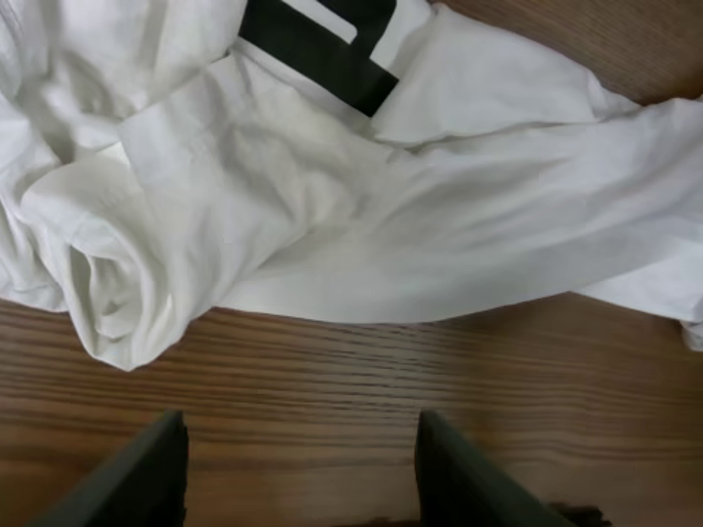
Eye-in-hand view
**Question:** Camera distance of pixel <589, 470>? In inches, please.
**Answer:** Maybe 20.7 in.

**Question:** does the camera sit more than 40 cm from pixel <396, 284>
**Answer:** no

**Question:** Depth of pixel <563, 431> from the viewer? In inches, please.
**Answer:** 18.3 in or so.

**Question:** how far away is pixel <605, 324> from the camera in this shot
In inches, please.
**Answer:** About 16.0 in.

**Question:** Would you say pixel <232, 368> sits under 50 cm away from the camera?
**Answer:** yes

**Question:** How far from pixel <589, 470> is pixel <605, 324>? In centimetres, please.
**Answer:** Roughly 21.3 cm in a straight line.

